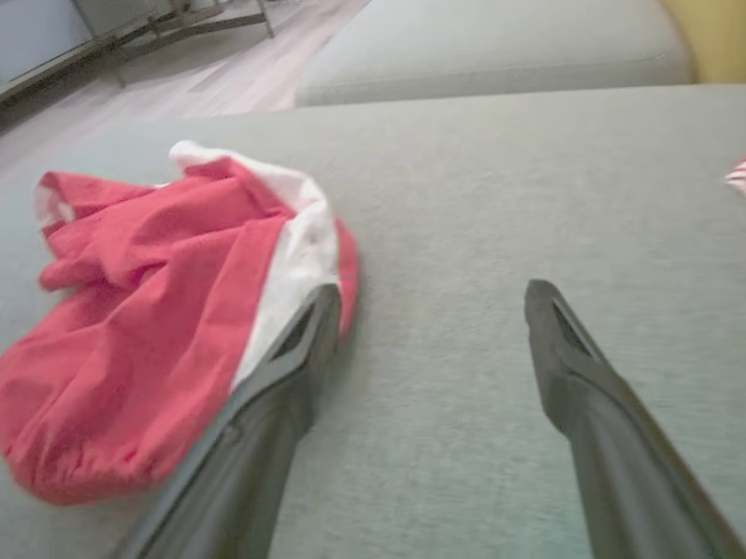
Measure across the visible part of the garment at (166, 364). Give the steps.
Actual size ≈ 18.1 cm
Edges: (135, 490), (219, 151)
Size in the image = √((219 − 135)² + (490 − 151)²) = 349 px
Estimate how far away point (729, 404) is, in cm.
17.9
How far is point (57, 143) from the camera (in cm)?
169.9
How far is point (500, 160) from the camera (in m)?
0.328
